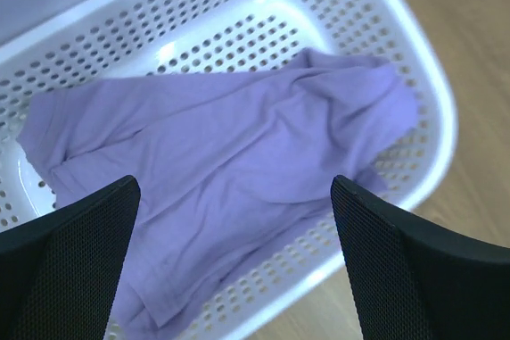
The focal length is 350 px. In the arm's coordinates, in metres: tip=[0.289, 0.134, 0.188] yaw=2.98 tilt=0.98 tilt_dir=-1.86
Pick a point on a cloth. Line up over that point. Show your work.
Cloth: at (234, 156)
Spot straight below the gripper: (208, 179)
Error right in the picture ~ 0.022 m
Error up in the picture ~ 0.019 m
Picture right, in the arm's axes = (cos(yaw), sin(yaw)) = (cos(2.98), sin(2.98)) = (-0.987, 0.161)
Picture up, in the arm's axes = (-sin(yaw), cos(yaw)) = (-0.161, -0.987)
Move = error right * picture right + error up * picture up = 0.022 * (-0.987, 0.161) + 0.019 * (-0.161, -0.987) = (-0.025, -0.015) m
New position = tip + move = (0.289, 0.134) + (-0.025, -0.015) = (0.264, 0.119) m
Length of the move = sqrt((-0.025)**2 + (-0.015)**2) = 0.029 m
Already lined up (within 0.02 m)? 0.029 >= 0.02, so no
